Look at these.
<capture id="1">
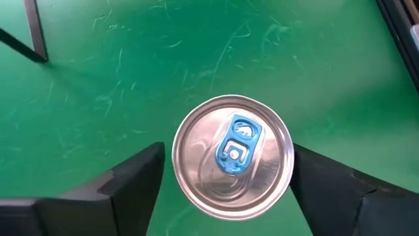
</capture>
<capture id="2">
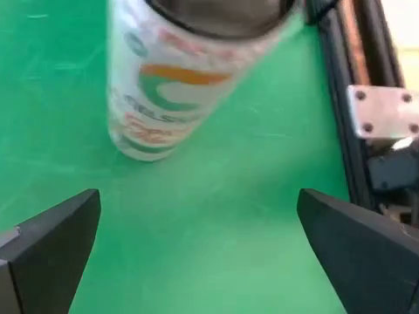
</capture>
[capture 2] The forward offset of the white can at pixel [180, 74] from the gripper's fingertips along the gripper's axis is 0.3 inches.
